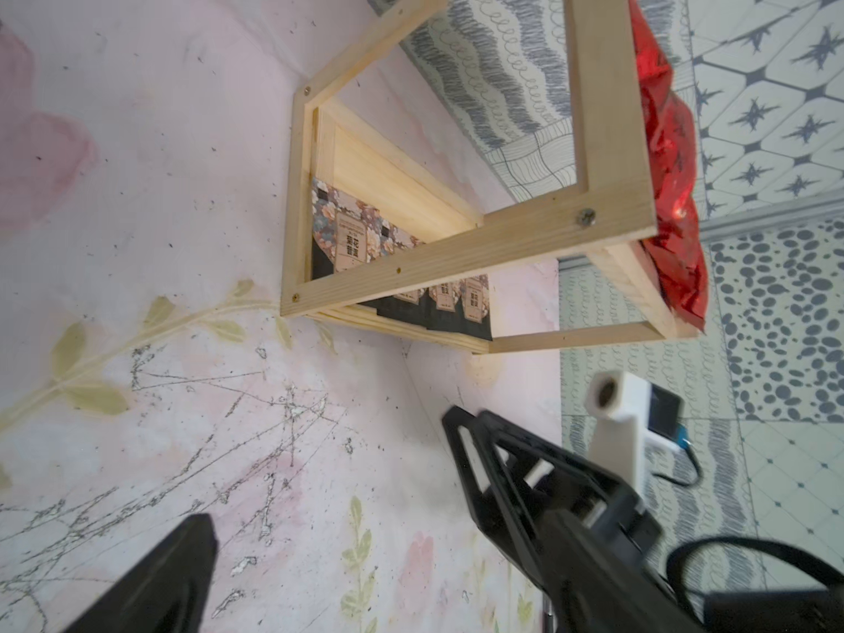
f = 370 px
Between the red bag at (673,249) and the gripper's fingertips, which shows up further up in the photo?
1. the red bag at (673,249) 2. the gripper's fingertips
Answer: 1
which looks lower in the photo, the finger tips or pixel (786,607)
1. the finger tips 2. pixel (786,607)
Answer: 2
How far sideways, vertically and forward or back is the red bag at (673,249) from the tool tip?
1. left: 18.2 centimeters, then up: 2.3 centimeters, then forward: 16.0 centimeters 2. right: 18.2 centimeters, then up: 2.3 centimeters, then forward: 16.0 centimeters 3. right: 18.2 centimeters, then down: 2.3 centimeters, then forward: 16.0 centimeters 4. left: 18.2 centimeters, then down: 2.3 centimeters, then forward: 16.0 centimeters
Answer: 2
